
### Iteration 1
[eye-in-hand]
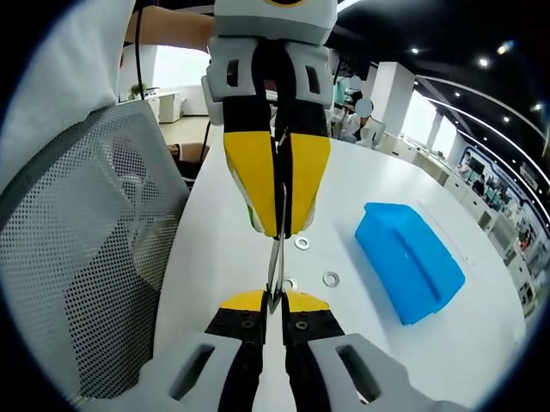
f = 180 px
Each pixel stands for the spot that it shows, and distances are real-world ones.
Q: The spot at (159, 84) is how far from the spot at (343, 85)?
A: Around 4.33m

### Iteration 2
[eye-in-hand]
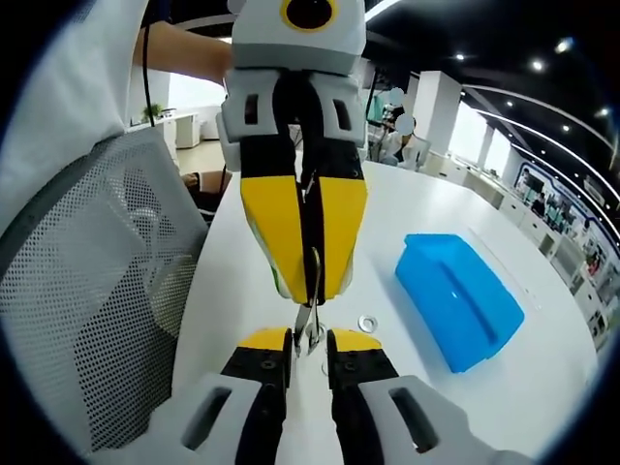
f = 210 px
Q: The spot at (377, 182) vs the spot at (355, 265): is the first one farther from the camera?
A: Yep
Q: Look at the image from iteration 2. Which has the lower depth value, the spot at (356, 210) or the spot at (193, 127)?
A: The spot at (356, 210)
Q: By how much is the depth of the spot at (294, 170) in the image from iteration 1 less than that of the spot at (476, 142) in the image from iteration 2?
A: 3.57m
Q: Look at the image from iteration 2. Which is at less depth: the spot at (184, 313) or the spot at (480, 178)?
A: The spot at (184, 313)
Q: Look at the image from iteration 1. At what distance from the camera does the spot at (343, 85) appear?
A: Around 1.52m
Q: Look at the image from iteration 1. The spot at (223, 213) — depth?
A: Around 0.23m
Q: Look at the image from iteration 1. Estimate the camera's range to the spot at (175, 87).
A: Around 3.17m
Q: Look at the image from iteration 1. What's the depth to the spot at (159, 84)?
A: Around 3.01m
